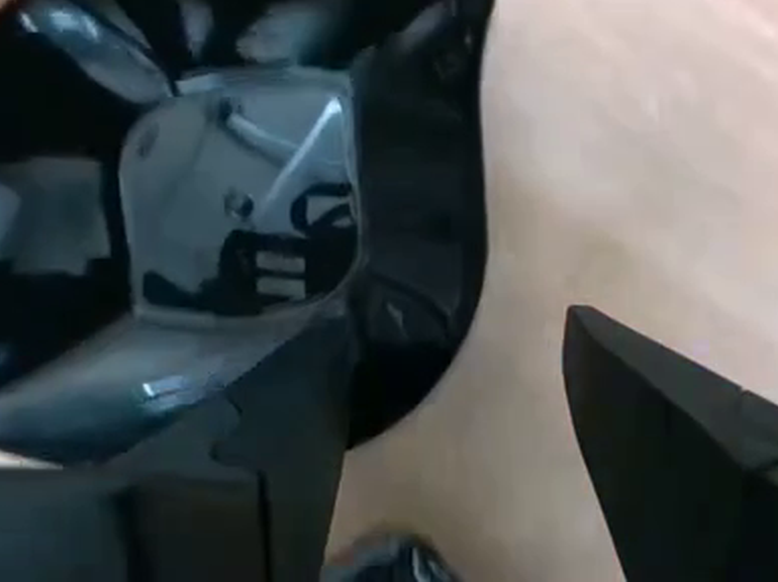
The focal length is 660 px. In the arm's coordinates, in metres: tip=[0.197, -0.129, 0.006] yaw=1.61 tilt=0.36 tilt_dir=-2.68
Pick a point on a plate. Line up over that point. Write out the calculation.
Plate: at (207, 180)
Where the gripper would land: (457, 323)
Offset right in the image: about -0.046 m
Offset up in the image: about 0.026 m
Image right, in the arm's axes = (cos(yaw), sin(yaw)) = (cos(1.61), sin(1.61)) = (-0.039, 0.999)
Image up, in the arm's axes = (-sin(yaw), cos(yaw)) = (-0.999, -0.039)
Move = offset right * image right + offset up * image up = -0.046 * (-0.039, 0.999) + 0.026 * (-0.999, -0.039) = (-0.024, -0.047) m
Target = tip + move = (0.197, -0.129) + (-0.024, -0.047) = (0.173, -0.176) m
Distance to move = sqrt((-0.024)^2 + (-0.047)^2) = 0.053 m
Lined up already (within 0.02 m)? 0.053 >= 0.02, so no
